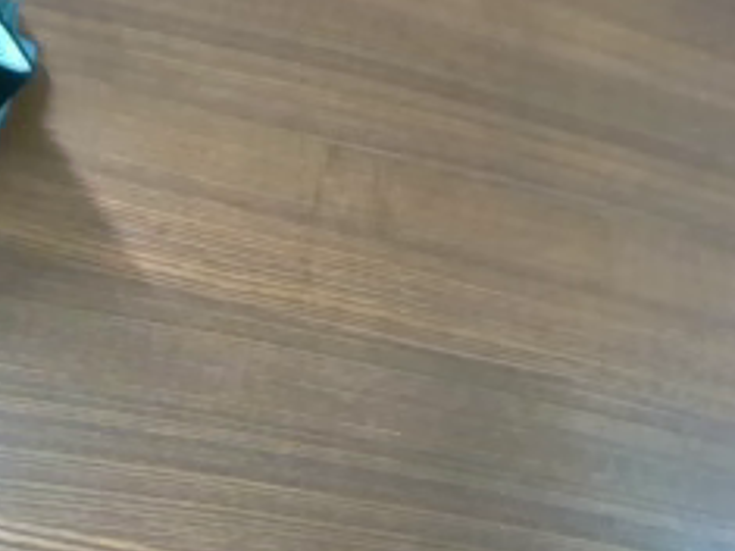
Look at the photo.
Q: Out of the spot at pixel (x=32, y=489) and the spot at pixel (x=157, y=133), which is closer in?
A: spot at pixel (x=32, y=489)
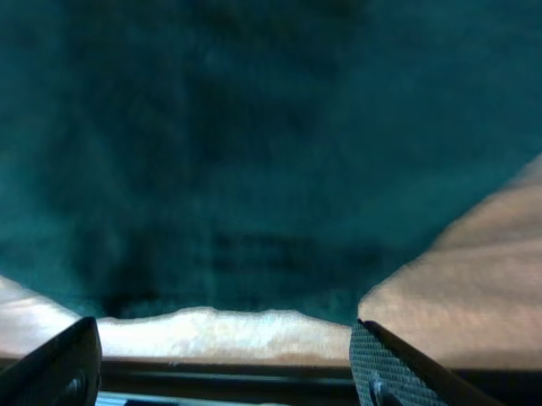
Q: Out of the spot at pixel (x=366, y=259) and the spot at pixel (x=337, y=329), which is closer in?
A: spot at pixel (x=366, y=259)
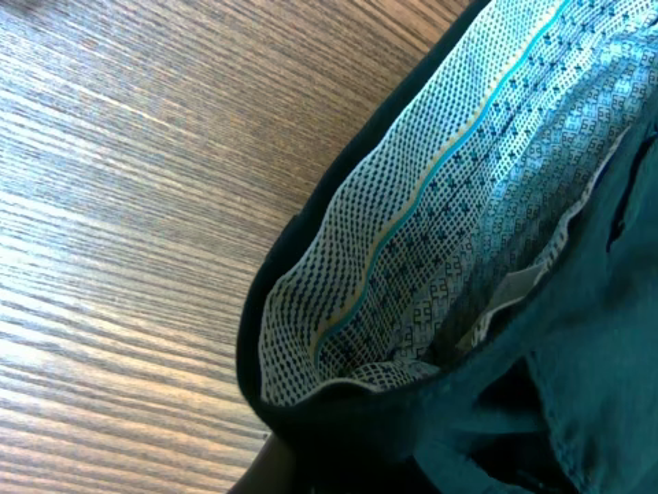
Q: Out of the spot at pixel (x=598, y=323) and the spot at pixel (x=257, y=59), which is closer in?
A: spot at pixel (x=257, y=59)
